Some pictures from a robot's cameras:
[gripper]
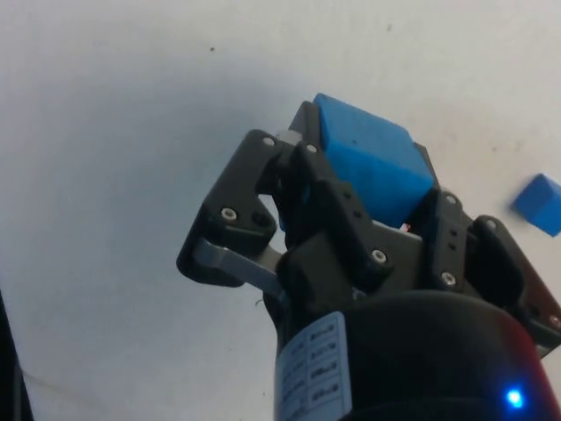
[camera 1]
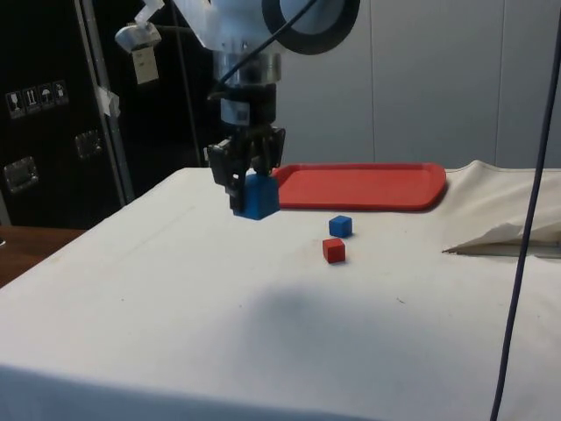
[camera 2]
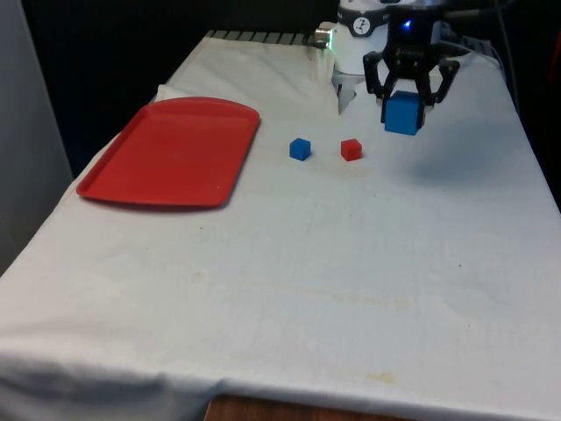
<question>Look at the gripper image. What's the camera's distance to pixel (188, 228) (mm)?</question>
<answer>435</answer>
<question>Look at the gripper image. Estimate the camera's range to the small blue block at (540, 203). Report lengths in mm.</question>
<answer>397</answer>
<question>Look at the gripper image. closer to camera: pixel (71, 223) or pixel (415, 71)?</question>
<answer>pixel (415, 71)</answer>
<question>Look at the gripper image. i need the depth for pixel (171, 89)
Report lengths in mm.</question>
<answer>371</answer>
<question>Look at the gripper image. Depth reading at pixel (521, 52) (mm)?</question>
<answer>360</answer>
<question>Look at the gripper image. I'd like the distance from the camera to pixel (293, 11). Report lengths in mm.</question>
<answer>345</answer>
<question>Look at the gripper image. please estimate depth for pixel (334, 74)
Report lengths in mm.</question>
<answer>366</answer>
